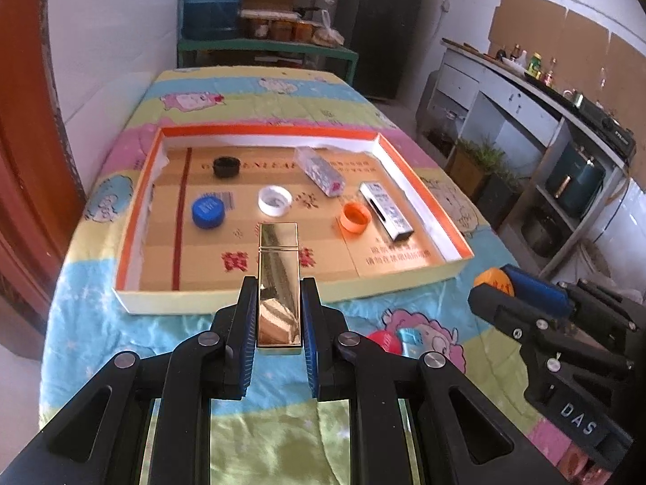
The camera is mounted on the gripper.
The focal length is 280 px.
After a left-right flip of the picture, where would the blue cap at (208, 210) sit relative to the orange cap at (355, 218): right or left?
right
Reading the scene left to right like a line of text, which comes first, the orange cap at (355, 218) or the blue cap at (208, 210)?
the blue cap
